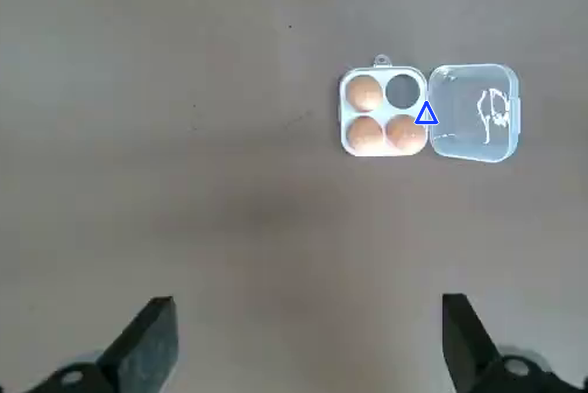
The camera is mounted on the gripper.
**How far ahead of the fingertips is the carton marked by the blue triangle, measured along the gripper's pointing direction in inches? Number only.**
15.0

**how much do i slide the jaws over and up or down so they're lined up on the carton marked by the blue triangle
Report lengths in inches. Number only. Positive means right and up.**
(4.4, 1.7)

